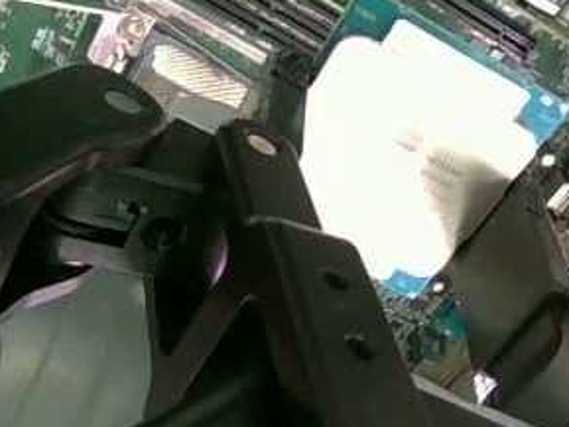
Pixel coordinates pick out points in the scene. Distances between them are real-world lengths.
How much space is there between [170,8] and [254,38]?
3.4 cm

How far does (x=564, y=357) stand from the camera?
0.115 metres

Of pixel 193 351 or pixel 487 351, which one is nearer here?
pixel 193 351

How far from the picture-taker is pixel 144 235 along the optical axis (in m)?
0.111

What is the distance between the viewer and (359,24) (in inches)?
5.72

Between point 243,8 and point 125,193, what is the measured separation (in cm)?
20.8

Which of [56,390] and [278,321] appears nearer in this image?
[278,321]

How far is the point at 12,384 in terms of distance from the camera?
0.294 meters

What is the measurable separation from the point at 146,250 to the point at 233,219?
0.73 inches

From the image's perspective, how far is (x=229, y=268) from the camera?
0.098 m

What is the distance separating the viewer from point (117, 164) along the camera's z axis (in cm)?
10.4

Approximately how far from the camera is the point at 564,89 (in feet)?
1.024

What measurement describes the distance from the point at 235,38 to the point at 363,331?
0.791 ft

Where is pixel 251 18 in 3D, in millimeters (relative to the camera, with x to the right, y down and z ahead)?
(-13, -75, 300)

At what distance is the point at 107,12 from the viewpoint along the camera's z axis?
0.290m

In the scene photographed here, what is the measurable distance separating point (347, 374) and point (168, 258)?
0.151ft

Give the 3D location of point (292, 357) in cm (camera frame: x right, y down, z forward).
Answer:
(0.1, 1.4, 7.8)

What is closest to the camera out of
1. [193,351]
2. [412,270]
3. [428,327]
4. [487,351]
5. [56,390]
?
[193,351]

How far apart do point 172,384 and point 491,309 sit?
0.064 meters

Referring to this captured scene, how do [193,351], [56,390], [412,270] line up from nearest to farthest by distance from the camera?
[193,351] < [412,270] < [56,390]

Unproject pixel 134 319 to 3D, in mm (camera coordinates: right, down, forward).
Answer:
(-67, 48, 353)

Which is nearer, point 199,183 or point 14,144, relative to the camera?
point 14,144

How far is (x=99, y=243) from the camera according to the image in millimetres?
109
